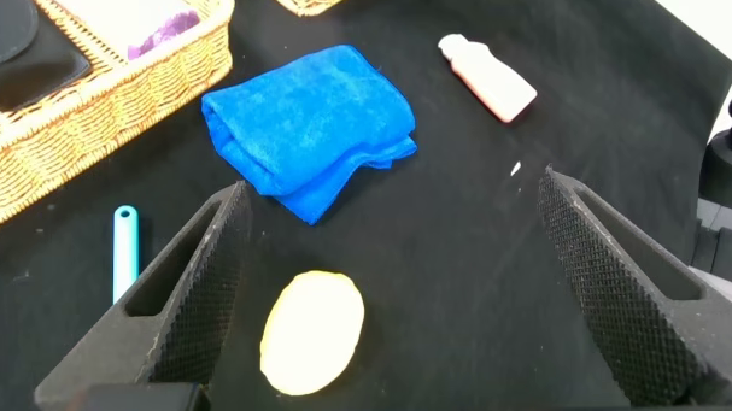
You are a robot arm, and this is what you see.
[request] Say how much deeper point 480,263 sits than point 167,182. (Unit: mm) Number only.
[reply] 47
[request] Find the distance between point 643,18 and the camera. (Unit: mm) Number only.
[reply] 595
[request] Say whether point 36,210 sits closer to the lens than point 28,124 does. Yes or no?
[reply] no
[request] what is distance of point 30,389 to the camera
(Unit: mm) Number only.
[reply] 221
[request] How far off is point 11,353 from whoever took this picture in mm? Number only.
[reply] 227
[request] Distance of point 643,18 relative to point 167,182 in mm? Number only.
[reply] 705
